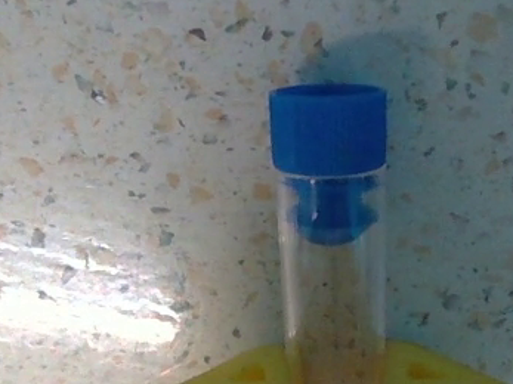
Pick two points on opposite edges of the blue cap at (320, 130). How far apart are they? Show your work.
Actual span ≈ 1.5 cm
Edges: (271, 130), (386, 130)
Span in the image = 386 − 271 = 115 px
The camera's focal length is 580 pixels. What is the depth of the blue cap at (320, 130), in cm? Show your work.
Depth = focal length × actual span ÷ span in the image = 580 × 1.5 ÷ 115 = 7.6 cm
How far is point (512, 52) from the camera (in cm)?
8.3
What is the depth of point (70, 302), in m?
0.09
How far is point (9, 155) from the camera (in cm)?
8.5
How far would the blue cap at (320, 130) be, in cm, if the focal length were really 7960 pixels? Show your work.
Depth = focal length × actual span ÷ span in the image = 7960 × 1.5 ÷ 115 = 103.8 cm
